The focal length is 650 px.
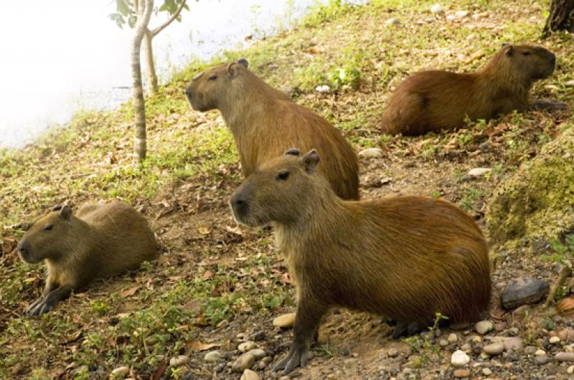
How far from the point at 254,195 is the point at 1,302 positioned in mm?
2870

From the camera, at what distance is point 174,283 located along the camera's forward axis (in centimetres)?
499

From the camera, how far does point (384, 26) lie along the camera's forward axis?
971 centimetres

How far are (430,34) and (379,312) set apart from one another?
6552 millimetres

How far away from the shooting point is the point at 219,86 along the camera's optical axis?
5.87 m

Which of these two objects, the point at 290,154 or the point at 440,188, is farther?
the point at 440,188

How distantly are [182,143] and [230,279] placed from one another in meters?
3.47

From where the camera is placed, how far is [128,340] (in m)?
4.06

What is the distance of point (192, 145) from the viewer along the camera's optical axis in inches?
300

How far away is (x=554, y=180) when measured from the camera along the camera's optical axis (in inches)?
143

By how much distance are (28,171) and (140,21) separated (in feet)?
8.53

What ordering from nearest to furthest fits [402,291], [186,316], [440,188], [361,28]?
[402,291] < [186,316] < [440,188] < [361,28]

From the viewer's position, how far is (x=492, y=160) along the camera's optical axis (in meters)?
5.45

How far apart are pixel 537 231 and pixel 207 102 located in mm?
3352

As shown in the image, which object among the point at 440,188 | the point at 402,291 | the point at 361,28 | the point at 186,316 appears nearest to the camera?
the point at 402,291

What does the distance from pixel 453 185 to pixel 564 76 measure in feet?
8.58

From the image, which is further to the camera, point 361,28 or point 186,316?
point 361,28

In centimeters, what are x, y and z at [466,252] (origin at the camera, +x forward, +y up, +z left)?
(324, -31, -89)

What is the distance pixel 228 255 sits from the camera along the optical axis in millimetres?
5254

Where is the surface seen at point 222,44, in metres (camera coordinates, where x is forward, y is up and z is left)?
(10.70, 2.40, 1.05)

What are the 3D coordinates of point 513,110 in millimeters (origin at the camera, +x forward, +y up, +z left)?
(6395, 778, -2221)

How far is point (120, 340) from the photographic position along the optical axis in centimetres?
410
